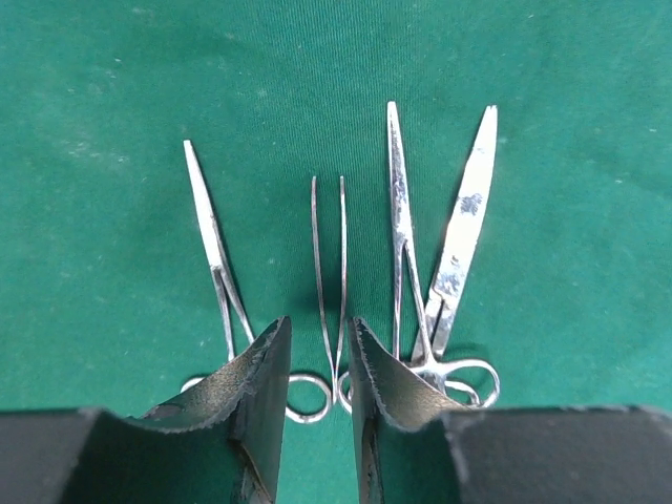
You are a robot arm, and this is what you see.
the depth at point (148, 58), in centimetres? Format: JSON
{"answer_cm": 11.1}
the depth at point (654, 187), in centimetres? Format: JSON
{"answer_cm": 12.8}
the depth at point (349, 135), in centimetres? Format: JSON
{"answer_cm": 12.1}
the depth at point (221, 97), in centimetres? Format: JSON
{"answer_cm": 11.6}
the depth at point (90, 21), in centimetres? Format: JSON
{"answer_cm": 10.7}
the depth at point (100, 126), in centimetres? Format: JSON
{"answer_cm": 12.1}
